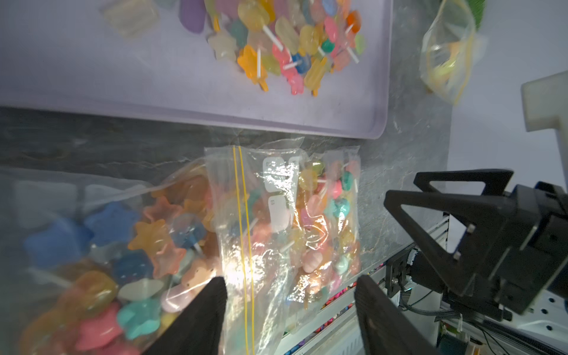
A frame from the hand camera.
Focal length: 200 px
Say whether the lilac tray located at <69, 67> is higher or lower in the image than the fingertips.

In the image, the lilac tray located at <69, 67> appears higher than the fingertips.

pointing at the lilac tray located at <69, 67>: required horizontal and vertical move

About 11.1 centimeters left and 8.8 centimeters up.

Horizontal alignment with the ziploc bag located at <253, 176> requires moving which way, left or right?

I'd say left.

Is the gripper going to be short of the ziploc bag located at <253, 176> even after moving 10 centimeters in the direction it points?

No

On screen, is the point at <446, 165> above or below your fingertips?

The point at <446, 165> appears above the fingertips in the photo.

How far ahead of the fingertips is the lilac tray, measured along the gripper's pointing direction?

5.3 centimeters more.

